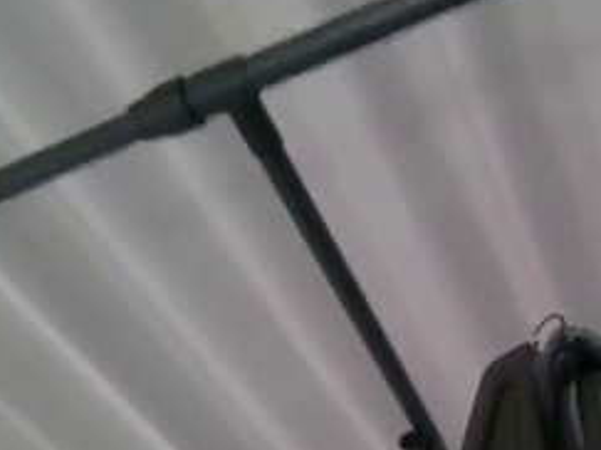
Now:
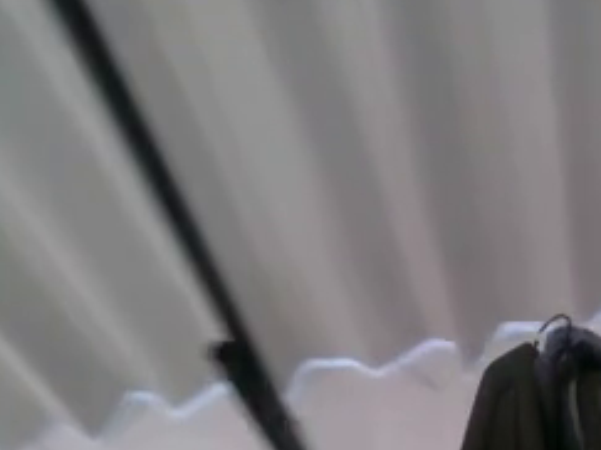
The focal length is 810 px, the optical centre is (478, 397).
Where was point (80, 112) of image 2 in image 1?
[249, 264]
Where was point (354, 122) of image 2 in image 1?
[480, 232]
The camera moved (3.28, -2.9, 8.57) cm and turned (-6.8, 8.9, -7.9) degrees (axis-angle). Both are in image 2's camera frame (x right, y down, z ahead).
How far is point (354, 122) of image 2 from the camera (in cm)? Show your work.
Same point in image 1: (480, 232)
Lens distortion: small
Without the rotation = (480, 232) rotated by (6.8, -8.9, 7.9) degrees = (382, 120)
Disparity in x = 382 - 354 = 28 px
Pixels from centre = 382 - 478 = -96 px
Depth = (focal length * move right - pixels from centre * move ahead) / disparity = (810 * 3.28 - (-96) * 8.57) / 28 = (2656.8 - (-822.72)) / 28 = 3479.52 / 28 = 124.3 cm
